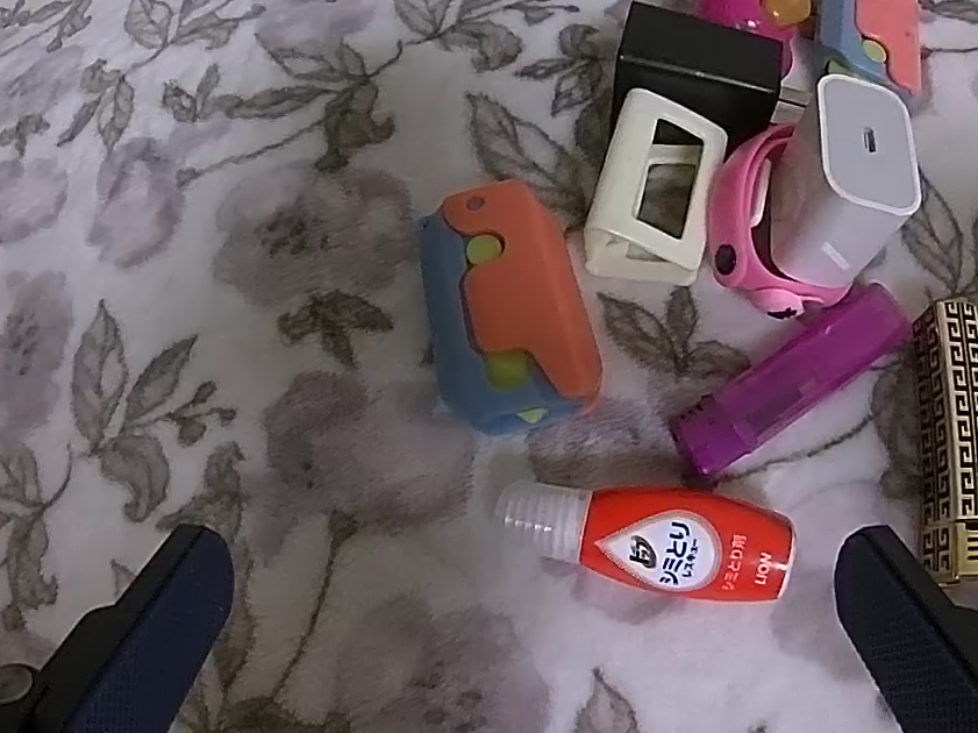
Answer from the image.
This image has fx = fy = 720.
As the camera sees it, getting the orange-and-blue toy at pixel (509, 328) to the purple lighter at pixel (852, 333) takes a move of 3.8 in right, 0.1 in down and 0.0 in forward.
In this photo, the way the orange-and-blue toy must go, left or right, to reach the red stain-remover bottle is right.
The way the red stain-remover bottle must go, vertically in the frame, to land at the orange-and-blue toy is up.
